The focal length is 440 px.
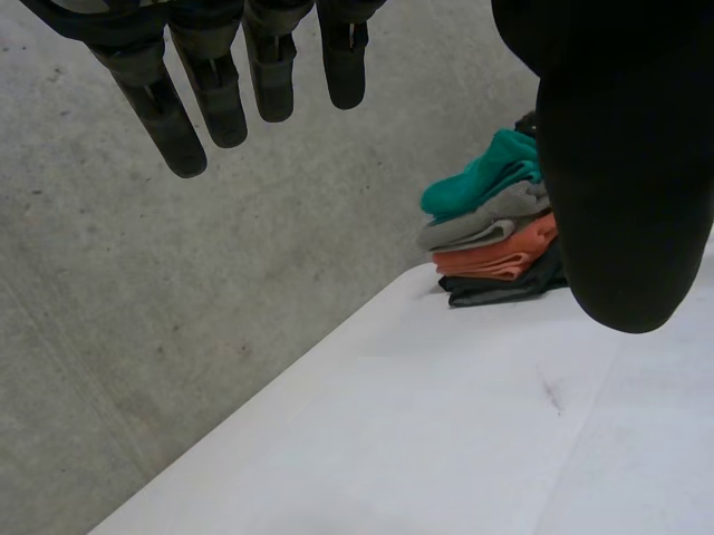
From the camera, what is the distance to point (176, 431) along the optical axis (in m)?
0.660

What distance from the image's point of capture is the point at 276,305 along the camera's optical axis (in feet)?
2.613

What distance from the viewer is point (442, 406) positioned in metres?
0.448

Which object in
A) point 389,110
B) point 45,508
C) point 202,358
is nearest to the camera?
point 45,508

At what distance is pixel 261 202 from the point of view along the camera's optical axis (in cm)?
80.7

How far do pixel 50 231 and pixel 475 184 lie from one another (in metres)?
0.581

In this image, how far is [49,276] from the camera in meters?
0.585

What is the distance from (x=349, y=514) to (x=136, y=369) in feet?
1.380

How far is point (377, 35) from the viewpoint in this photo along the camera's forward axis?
1.075 metres

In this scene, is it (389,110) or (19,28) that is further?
(389,110)

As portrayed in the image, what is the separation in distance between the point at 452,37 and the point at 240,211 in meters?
0.910

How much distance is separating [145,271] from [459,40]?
3.693 feet

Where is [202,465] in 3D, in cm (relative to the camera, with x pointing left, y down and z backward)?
(21.1, 26.4, -59.1)

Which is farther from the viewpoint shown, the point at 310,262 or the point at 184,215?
the point at 310,262

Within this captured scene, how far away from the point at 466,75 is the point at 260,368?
105.0 centimetres

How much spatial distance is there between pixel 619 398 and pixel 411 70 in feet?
3.316

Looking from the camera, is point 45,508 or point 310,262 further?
point 310,262

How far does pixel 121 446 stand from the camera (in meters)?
0.611

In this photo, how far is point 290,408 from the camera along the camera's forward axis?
2.040 ft

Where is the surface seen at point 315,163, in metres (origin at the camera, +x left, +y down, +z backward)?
(0.088, -0.221, -0.897)

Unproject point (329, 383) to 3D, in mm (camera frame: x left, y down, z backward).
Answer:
(41, 163, -634)

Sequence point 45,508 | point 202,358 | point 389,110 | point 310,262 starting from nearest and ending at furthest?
point 45,508, point 202,358, point 310,262, point 389,110

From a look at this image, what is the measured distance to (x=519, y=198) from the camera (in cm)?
55.8
